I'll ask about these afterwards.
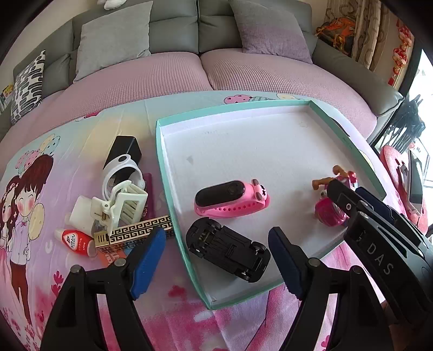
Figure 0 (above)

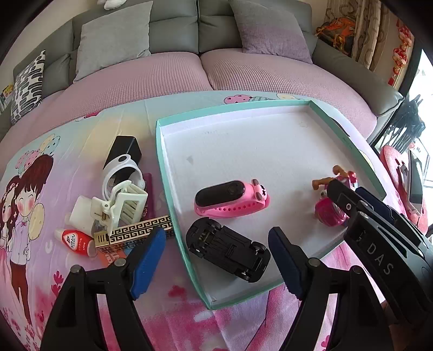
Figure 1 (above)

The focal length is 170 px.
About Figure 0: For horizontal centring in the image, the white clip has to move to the right.
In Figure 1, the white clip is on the left.
